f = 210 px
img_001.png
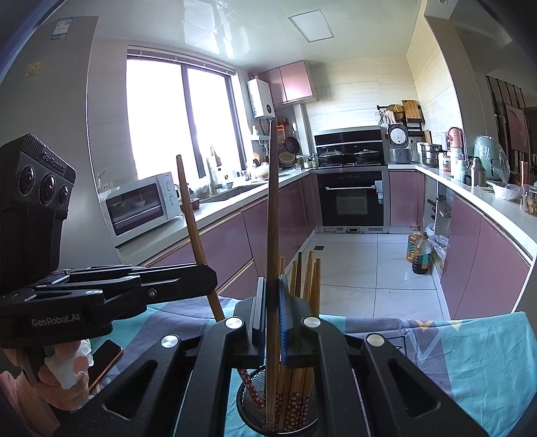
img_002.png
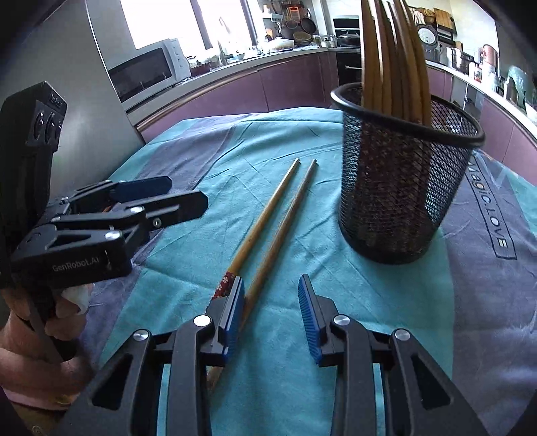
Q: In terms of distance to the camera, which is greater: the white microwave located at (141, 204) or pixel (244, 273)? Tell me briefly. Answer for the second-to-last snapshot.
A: Pixel (244, 273), by depth.
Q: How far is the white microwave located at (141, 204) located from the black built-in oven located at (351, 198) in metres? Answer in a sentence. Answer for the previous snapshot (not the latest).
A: It's about 2.1m.
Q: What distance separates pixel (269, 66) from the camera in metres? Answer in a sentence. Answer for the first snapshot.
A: It's 2.1m away.
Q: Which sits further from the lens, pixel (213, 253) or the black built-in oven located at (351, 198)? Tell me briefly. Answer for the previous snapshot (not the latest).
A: The black built-in oven located at (351, 198), by depth.
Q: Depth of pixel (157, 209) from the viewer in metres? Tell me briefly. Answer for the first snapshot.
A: Estimated at 0.9m.
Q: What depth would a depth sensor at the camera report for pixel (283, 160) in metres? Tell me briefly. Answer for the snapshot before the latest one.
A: Looks like 2.7m.
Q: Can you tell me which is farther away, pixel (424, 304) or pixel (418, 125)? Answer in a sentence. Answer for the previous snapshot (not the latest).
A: The more distant is pixel (418, 125).
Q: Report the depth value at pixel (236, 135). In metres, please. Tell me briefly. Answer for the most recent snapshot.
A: Close to 0.3m.
